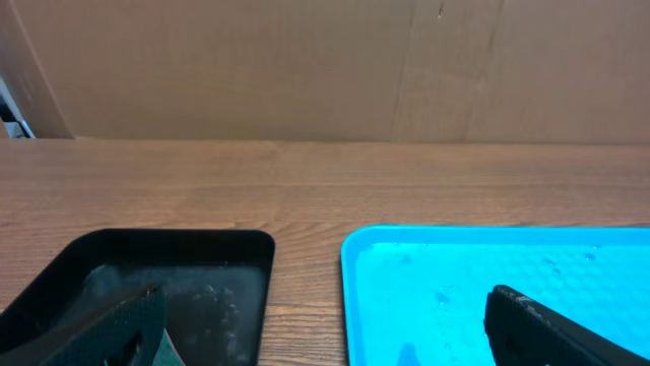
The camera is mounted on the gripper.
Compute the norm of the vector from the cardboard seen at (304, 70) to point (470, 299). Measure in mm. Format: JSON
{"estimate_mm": 425}
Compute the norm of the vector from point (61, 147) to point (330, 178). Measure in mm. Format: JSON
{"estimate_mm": 469}
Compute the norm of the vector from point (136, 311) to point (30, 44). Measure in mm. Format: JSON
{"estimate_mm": 694}
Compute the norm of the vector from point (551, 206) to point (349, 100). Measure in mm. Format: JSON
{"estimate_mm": 347}
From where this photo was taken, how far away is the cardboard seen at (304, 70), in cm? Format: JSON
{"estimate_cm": 55.4}
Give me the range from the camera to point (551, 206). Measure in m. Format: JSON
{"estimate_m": 0.441}
